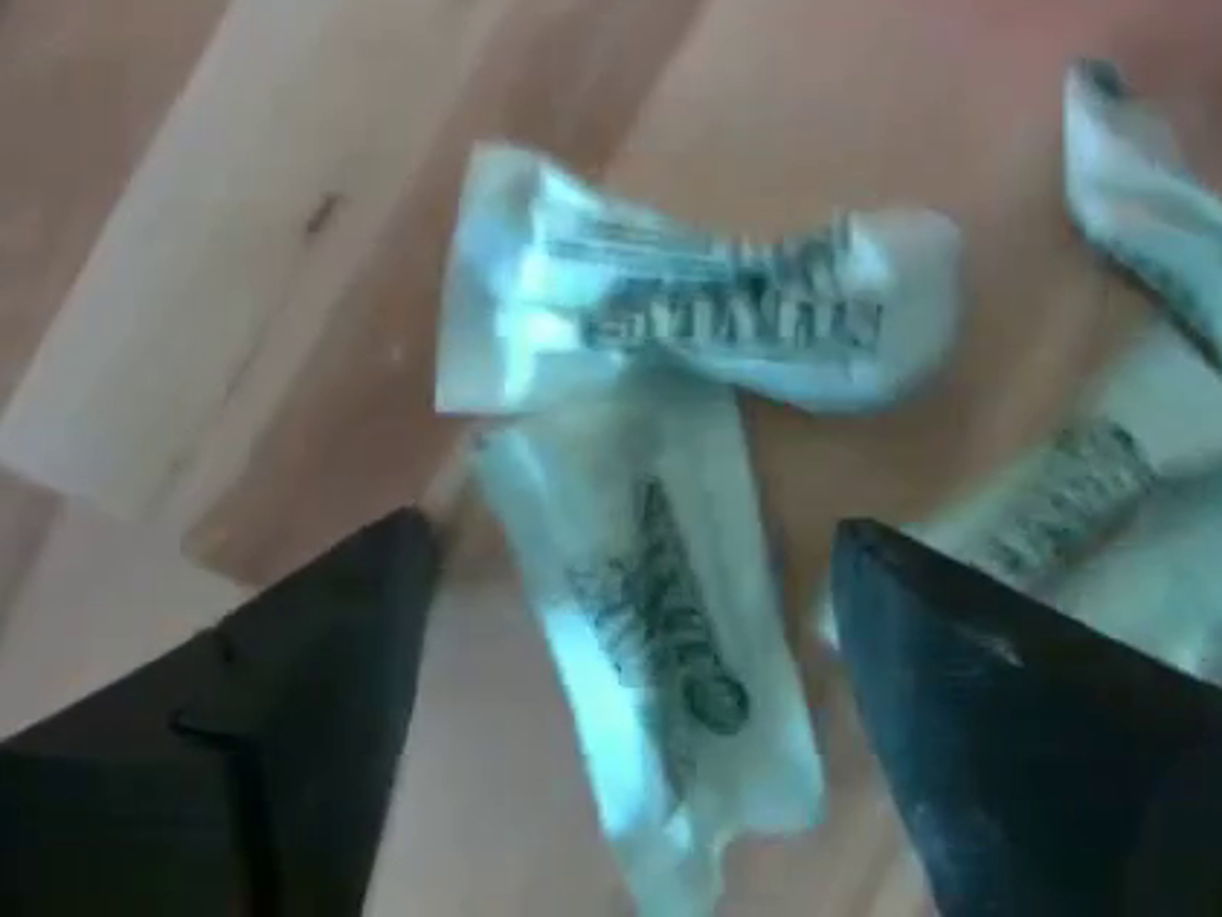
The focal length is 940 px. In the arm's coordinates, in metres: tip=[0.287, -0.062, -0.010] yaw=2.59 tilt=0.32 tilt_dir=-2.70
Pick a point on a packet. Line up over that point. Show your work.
Packet: pixel (619, 486)
Going straight down, the gripper lands at: (645, 566)
Error right in the picture: about -0.003 m
Error up in the picture: about 0.010 m
Picture right, in the arm's axes = (cos(yaw), sin(yaw)) = (cos(2.59), sin(2.59)) = (-0.852, 0.524)
Picture up, in the arm's axes = (-sin(yaw), cos(yaw)) = (-0.524, -0.852)
Move = error right * picture right + error up * picture up = -0.003 * (-0.852, 0.524) + 0.010 * (-0.524, -0.852) = (-0.003, -0.010) m
Goal = tip + move = (0.287, -0.062) + (-0.003, -0.010) = (0.284, -0.072) m
Distance to move = sqrt((-0.003)^2 + (-0.010)^2) = 0.010 m
Lined up already (within 0.02 m)? 0.010 < 0.02, so yes
